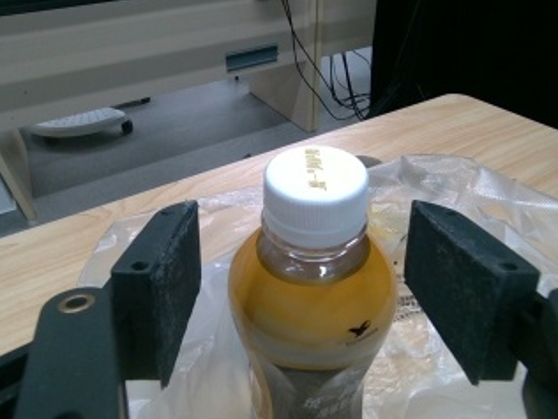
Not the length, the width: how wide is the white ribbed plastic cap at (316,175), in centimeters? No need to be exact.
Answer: 3 cm.
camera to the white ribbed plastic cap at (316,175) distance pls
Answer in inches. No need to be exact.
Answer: 4 in.
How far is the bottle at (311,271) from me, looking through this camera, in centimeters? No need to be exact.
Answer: 11 cm.
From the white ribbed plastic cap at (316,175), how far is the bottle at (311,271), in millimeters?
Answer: 28 mm.
